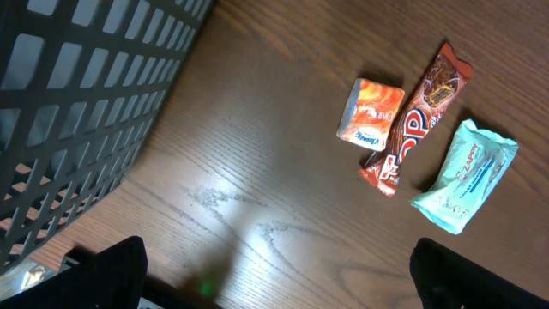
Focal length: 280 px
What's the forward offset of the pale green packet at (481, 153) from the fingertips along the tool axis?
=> 20.7 centimeters
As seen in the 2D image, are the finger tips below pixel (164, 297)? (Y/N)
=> N
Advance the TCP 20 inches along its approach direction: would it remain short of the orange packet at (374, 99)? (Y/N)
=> N
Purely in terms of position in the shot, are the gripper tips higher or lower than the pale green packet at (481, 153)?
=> Lower
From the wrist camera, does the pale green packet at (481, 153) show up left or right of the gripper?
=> Right
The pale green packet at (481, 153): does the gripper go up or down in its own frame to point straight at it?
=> Down
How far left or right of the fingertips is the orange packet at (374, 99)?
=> Right: 10.9 centimeters
